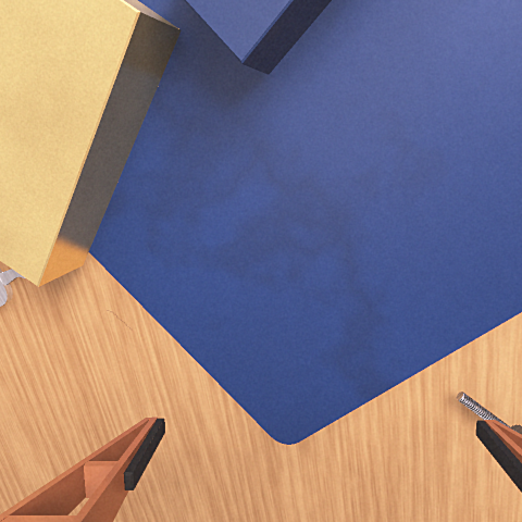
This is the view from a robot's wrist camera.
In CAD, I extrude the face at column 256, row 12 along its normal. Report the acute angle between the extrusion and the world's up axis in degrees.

0

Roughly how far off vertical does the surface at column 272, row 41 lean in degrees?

0

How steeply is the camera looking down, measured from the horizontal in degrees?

64

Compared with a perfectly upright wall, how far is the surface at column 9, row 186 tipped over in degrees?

90

